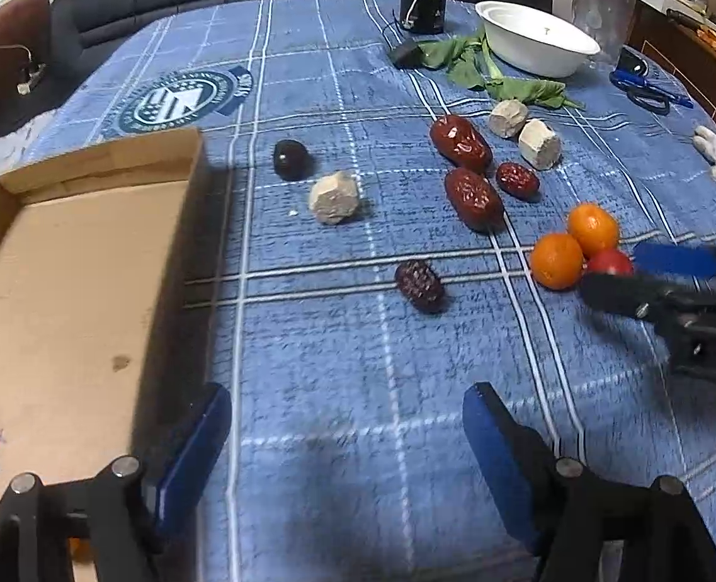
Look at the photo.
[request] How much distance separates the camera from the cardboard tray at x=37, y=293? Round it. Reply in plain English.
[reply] It's roughly 7in from the lens.
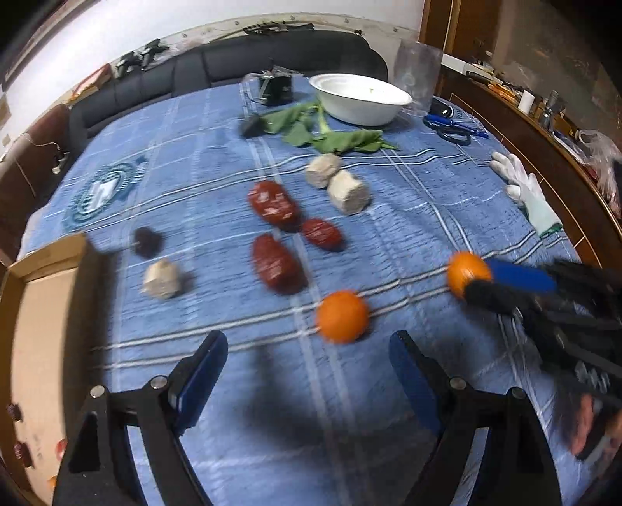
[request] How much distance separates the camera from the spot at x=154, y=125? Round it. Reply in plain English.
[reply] It's roughly 12in from the lens.
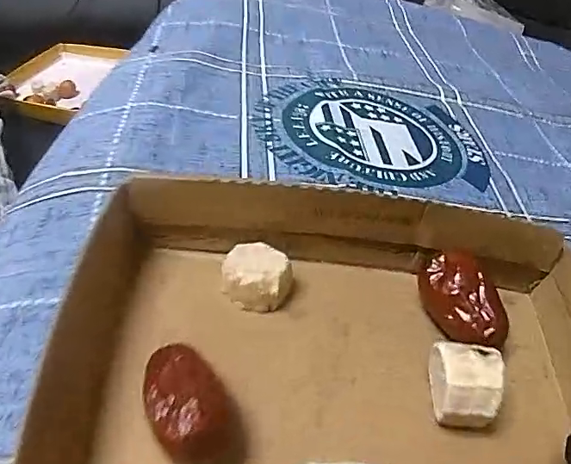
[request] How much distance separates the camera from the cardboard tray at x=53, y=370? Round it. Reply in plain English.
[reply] It's roughly 6in from the lens.
